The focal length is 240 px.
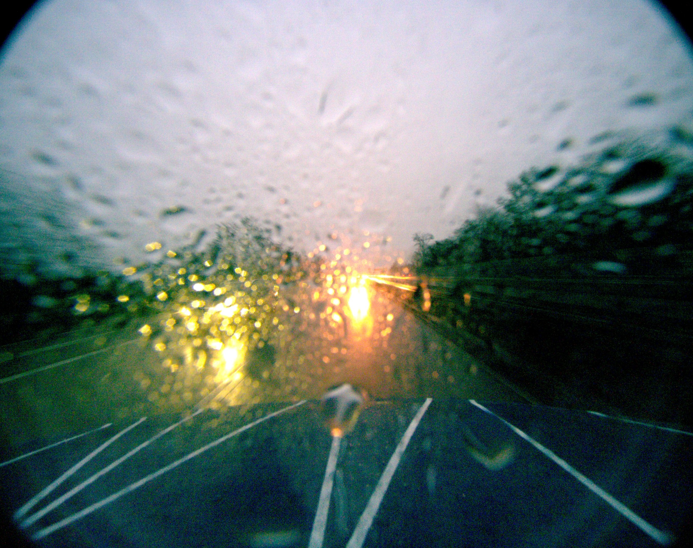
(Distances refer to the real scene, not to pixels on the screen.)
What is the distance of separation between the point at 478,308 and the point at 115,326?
499 inches

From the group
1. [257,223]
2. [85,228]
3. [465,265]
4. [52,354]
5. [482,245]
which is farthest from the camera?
[465,265]

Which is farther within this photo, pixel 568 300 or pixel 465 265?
pixel 465 265

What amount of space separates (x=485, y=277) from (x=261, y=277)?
106 feet

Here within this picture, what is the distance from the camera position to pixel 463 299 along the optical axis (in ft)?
25.0

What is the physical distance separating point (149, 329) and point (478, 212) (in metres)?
42.5

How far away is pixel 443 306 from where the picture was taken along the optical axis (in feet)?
33.7

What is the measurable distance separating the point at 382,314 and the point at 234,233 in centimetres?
2580

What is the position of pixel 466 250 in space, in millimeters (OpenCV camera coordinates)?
(19976, -4372, 41004)

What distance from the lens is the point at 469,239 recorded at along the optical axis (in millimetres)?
39384

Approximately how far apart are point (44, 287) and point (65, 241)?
3659 mm

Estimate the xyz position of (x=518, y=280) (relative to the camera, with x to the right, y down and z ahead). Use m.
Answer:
(19.27, 0.47, 27.54)

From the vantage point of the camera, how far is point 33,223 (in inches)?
426

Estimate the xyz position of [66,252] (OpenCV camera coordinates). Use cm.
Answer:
(-1275, -110, 1103)

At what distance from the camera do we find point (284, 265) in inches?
1631

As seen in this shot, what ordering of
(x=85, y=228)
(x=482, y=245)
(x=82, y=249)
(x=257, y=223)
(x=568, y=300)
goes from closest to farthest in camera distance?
1. (x=568, y=300)
2. (x=85, y=228)
3. (x=82, y=249)
4. (x=257, y=223)
5. (x=482, y=245)

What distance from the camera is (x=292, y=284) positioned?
40.0 m

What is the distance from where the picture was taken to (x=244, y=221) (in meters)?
30.0

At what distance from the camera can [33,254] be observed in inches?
464

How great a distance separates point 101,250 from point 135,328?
7890mm

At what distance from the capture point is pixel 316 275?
77.9 meters

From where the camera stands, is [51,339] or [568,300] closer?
[568,300]

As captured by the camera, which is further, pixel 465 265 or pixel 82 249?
pixel 465 265
